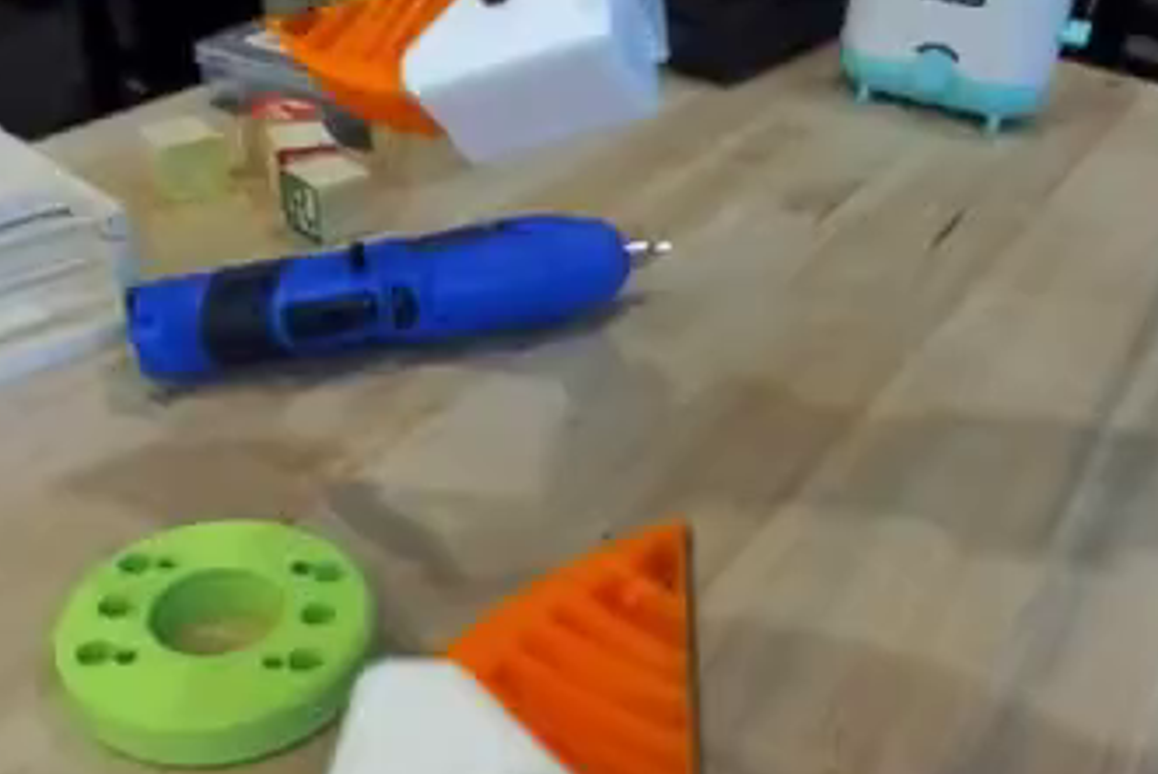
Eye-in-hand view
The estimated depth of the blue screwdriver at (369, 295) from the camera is 496 millimetres.
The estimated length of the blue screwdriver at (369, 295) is 209 millimetres.
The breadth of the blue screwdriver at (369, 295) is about 44 millimetres.
